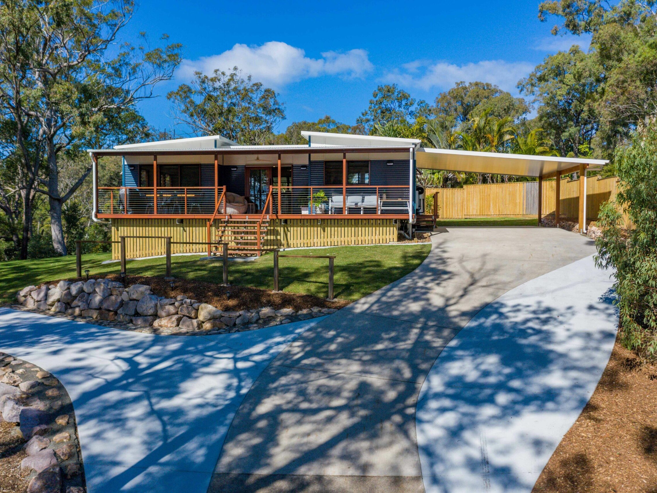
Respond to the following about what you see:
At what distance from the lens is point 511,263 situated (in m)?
10.9

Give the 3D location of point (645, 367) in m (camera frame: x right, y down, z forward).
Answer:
(4.08, 1.56, 5.60)

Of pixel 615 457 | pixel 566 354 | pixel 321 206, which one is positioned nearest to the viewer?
pixel 615 457

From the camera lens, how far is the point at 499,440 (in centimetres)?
438

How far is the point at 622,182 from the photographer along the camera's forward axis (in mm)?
6091

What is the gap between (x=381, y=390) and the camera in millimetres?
5376

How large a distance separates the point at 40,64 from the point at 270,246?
17.0 metres

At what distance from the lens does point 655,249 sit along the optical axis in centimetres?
556

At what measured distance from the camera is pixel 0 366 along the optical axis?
6.40 metres

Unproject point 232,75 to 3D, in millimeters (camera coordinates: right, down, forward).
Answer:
(-8058, -14377, 36754)

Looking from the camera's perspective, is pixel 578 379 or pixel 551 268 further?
pixel 551 268

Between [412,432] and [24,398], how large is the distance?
467 centimetres

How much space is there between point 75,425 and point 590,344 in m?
6.73

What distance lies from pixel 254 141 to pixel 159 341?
108 ft

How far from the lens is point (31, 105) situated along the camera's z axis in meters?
21.0

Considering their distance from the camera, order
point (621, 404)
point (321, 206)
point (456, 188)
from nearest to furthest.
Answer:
point (621, 404) → point (321, 206) → point (456, 188)

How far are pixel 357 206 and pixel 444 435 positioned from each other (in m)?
11.8

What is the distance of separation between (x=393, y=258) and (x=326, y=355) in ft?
20.3

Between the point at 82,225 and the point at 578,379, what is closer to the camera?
the point at 578,379

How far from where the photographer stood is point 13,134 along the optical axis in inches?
865

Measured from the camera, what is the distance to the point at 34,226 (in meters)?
33.6

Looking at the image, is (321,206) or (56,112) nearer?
(321,206)

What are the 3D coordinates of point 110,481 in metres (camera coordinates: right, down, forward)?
(-1.95, 2.10, 3.93)
